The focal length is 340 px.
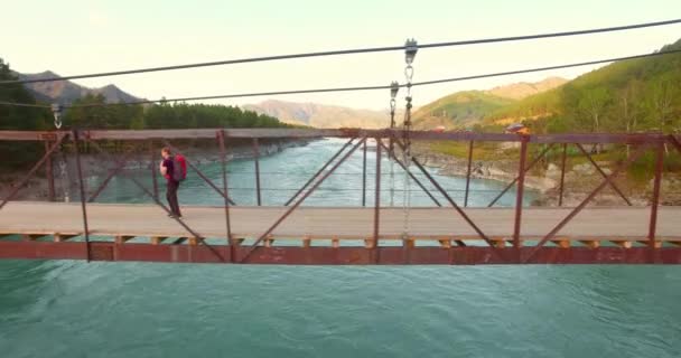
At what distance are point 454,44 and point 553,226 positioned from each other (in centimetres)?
597

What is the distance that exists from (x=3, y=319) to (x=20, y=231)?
9910 mm

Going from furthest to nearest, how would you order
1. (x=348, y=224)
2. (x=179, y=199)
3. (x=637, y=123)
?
(x=637, y=123) > (x=179, y=199) > (x=348, y=224)

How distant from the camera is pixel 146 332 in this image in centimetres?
1273

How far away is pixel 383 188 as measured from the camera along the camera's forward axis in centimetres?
3675

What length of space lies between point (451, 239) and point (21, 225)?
1065cm

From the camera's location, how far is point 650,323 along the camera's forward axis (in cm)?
1428

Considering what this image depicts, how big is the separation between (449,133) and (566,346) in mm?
11395

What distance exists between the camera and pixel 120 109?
67.4 meters

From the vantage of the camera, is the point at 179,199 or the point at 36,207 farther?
the point at 179,199

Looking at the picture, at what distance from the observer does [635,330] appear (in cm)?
1384

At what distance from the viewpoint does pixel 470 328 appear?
13500mm

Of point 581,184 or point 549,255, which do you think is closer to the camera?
point 549,255

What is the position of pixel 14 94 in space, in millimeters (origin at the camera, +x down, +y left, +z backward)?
(-9044, 34917, -35875)

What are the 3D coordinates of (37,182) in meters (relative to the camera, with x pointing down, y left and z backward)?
(0.40, 31.08, -34.41)

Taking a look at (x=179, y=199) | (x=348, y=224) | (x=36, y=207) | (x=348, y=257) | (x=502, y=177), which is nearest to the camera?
(x=348, y=257)

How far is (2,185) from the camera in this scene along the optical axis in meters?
33.3

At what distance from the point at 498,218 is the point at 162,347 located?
1214 cm

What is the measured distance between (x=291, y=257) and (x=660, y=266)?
933 inches

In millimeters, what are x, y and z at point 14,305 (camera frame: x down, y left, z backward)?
(5723, 14698, -15102)

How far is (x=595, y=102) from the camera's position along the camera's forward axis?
51.5 metres

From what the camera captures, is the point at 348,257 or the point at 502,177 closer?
the point at 348,257

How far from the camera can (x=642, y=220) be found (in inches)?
371
